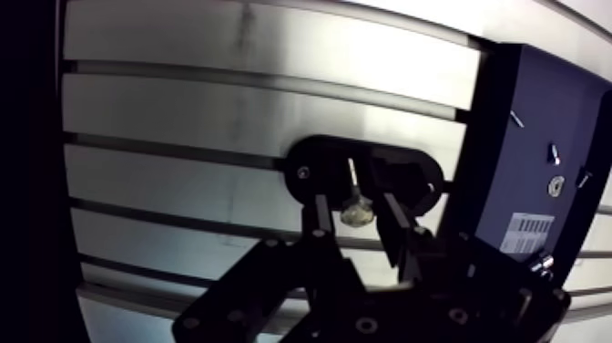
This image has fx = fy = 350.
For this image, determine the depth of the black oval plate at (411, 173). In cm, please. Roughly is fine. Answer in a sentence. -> The distance from the camera to the black oval plate at (411, 173) is 21 cm.
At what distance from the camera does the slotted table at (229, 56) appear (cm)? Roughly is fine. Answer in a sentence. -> The picture puts the slotted table at (229, 56) at a depth of 19 cm.
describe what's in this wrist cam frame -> A black gripper is holding a small metal bolt-like part over a black oval plate on a slotted metal table, with a dark blue bin of small metal parts to the right.
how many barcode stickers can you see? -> just one
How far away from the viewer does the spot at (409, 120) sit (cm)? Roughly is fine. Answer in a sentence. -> Along the camera's viewing axis, the spot at (409, 120) is 21 cm out.
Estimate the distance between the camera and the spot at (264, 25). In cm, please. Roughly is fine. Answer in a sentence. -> In camera coordinates, the spot at (264, 25) has a depth of 19 cm.
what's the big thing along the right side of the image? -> It's a dark blue bin or tray with some small metal hardware in it.
